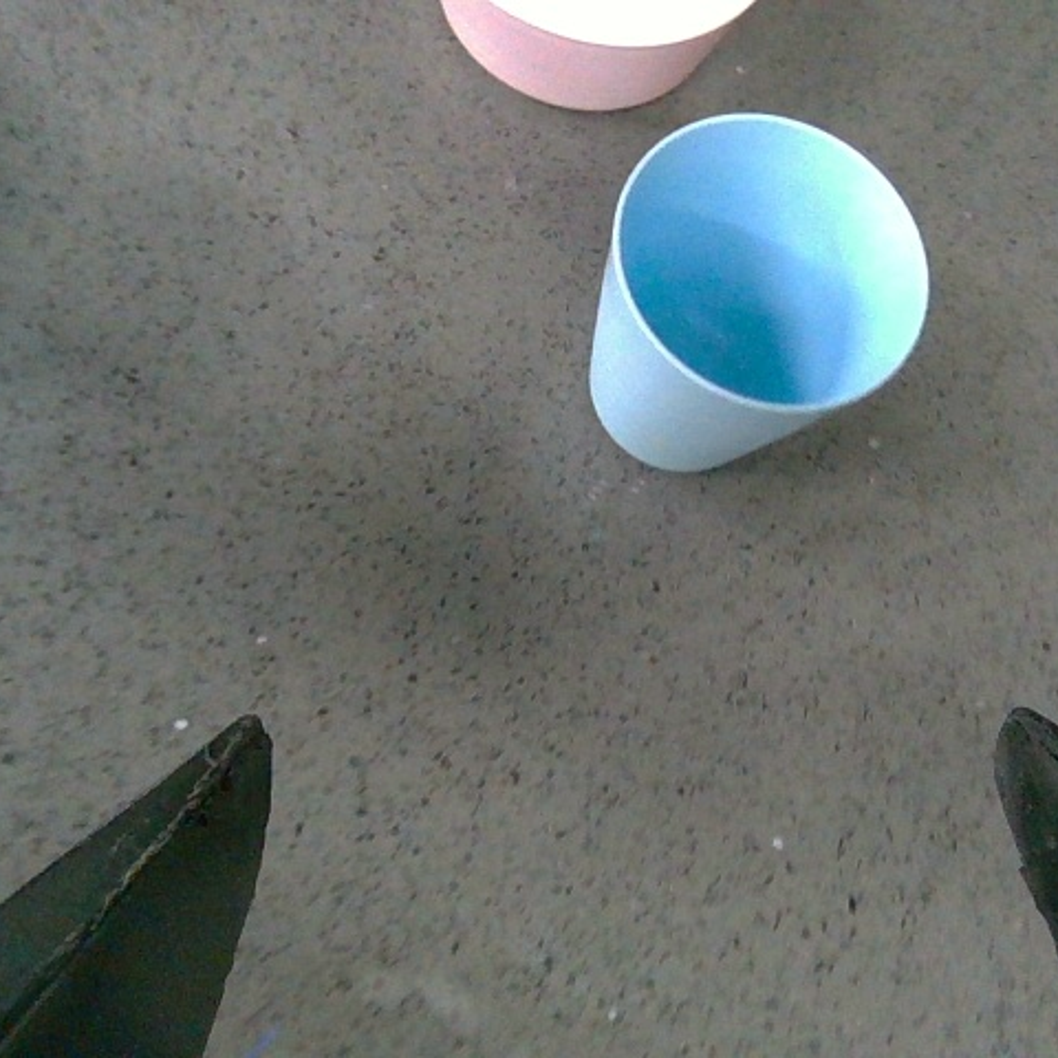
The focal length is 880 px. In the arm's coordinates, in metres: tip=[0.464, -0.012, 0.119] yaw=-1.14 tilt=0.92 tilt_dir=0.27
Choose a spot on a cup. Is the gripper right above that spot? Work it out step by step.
Cup: at (765, 285)
Spot straight below the gripper: (463, 823)
Offset right in the image ≈ 0.073 m
Offset up in the image ≈ 0.147 m
Image right, in the arm's axes = (cos(yaw), sin(yaw)) = (cos(-1.14), sin(-1.14)) = (0.418, -0.909)
Image up, in the arm's axes = (-sin(yaw), cos(yaw)) = (0.909, 0.418)
Move = offset right × image right + offset up × image up = 0.073 × (0.418, -0.909) + 0.147 × (0.909, 0.418) = (0.164, -0.005) m
New position = tip + move = (0.464, -0.012) + (0.164, -0.005) = (0.628, -0.017) m
Length of the move = √(0.164² + (-0.005)²) = 0.164 m
Lined up (within 0.02 m)? 0.164 ≥ 0.02, so no
